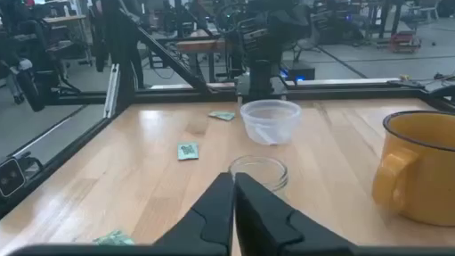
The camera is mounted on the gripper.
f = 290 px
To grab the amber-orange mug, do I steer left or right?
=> Right.
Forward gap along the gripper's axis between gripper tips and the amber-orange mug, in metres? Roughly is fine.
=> Approx. 0.15 m.
